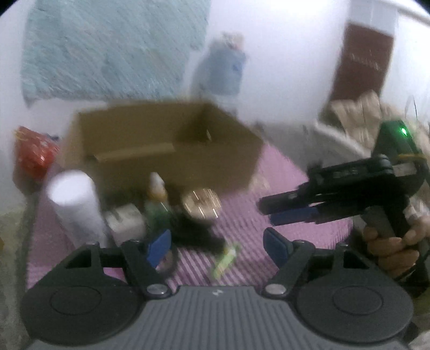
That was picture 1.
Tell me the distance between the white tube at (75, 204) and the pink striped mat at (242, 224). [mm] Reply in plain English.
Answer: A string stretched from the white tube at (75, 204) to the pink striped mat at (242, 224) would measure 241 mm.
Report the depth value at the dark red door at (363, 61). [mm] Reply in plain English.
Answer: In this image, the depth of the dark red door at (363, 61) is roughly 1903 mm.
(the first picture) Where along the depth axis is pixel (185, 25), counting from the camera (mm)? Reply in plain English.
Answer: From where the picture was taken, pixel (185, 25) is about 1170 mm away.
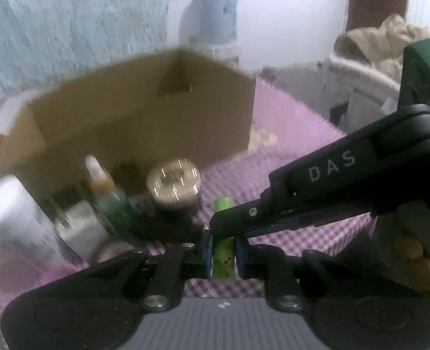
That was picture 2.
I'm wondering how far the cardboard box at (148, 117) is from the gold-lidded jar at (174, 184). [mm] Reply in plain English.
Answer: The 3D distance between the gold-lidded jar at (174, 184) and the cardboard box at (148, 117) comes to 73 mm.
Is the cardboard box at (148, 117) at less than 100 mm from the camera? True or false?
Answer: False.
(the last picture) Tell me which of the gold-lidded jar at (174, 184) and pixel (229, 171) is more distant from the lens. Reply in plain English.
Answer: Comparing pixel (229, 171) and the gold-lidded jar at (174, 184), the more distant object is pixel (229, 171).
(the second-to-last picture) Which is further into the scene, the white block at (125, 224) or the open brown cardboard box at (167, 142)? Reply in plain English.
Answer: Between the open brown cardboard box at (167, 142) and the white block at (125, 224), the one that lies farther from the camera is the open brown cardboard box.
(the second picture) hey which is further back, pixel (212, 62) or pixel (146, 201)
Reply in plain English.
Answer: Depth comparison of pixel (212, 62) and pixel (146, 201): the farther is pixel (212, 62).
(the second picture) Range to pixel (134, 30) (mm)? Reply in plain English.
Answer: The depth at pixel (134, 30) is 1210 mm.
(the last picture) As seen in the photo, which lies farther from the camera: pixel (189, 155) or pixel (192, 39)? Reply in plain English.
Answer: Comparing pixel (192, 39) and pixel (189, 155), the more distant object is pixel (192, 39).
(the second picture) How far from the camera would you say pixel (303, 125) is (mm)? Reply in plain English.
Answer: In camera coordinates, pixel (303, 125) has a depth of 378 mm.
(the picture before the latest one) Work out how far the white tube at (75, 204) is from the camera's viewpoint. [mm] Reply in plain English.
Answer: In camera coordinates, the white tube at (75, 204) has a depth of 163 mm.
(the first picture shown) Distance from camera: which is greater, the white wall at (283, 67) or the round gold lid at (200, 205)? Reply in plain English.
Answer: Seen from the camera, of the white wall at (283, 67) and the round gold lid at (200, 205) the further one is the white wall.
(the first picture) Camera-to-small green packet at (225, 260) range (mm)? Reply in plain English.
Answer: The depth of the small green packet at (225, 260) is 253 mm.
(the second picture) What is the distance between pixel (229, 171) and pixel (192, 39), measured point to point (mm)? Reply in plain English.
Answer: The distance from pixel (229, 171) to pixel (192, 39) is 1531 mm.
